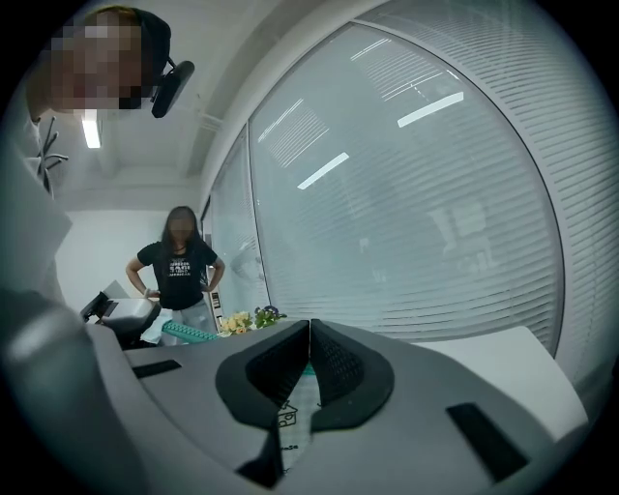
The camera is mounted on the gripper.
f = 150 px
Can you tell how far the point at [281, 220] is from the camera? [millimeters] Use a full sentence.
The depth of the point at [281, 220] is 662 millimeters.

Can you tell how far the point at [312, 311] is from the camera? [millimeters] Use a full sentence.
The depth of the point at [312, 311] is 563 millimeters.

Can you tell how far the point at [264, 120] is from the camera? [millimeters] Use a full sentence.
The depth of the point at [264, 120] is 777 millimeters.

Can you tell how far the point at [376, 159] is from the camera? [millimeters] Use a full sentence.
The depth of the point at [376, 159] is 368 millimeters.

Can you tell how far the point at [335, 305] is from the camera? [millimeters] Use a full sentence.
The depth of the point at [335, 305] is 495 millimeters.

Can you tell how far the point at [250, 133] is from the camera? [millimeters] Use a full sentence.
The depth of the point at [250, 133] is 898 millimeters.

